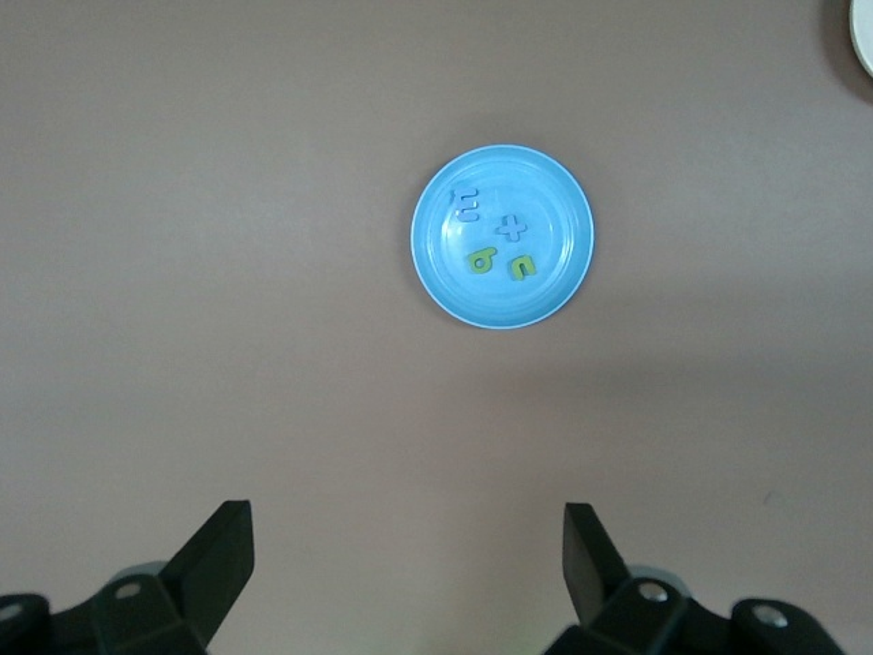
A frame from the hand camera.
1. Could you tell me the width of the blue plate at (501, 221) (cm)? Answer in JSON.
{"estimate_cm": 19.9}
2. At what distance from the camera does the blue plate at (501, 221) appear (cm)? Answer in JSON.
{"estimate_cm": 59.5}
